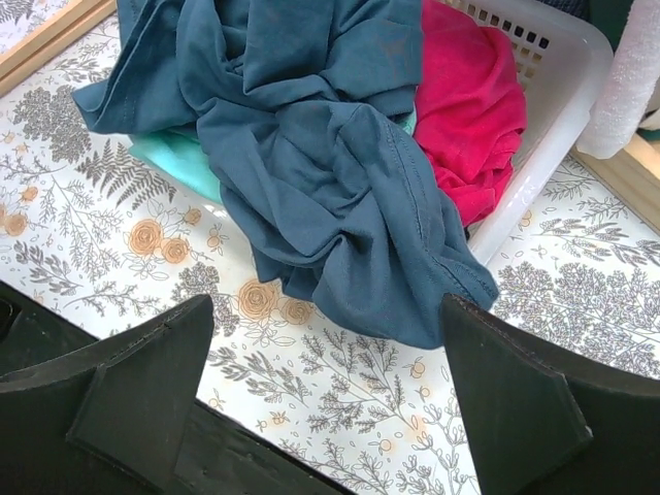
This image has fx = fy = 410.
Is the closest approach of the TCP's axis to the red cloth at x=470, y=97 within 50 mm? nope
The white basket at x=564, y=56, left or right of the fingertips, and how much in millimetres? right by 169 mm
how much further forward from the gripper tips to the white basket at x=564, y=56
[millimetres] roughly 213 mm
